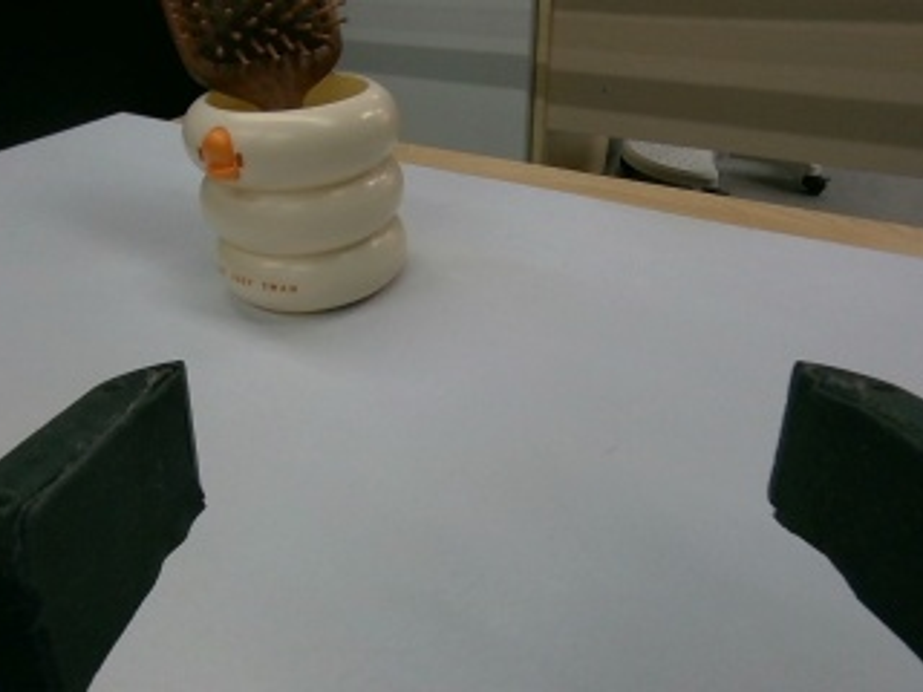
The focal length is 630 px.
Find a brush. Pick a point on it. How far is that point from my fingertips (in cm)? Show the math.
Where the fingertips would meet: at (475, 382), depth: about 11.2 cm
Brush: at (258, 50), depth: about 29.0 cm
Ahead = object depth - fingertip depth = 29.0 - 11.2 = 17.8 cm
Right of the fingertips: about -8.6 cm
Down from the fingertips: about -14.3 cm
Total distance = sqrt(ahead^2 + right^2 + down^2) = sqrt(17.8^2 + (-8.6)^2 + (-14.3)^2) = 24.4 cm
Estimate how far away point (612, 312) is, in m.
0.311
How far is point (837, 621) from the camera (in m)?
0.177
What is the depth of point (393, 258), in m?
0.327
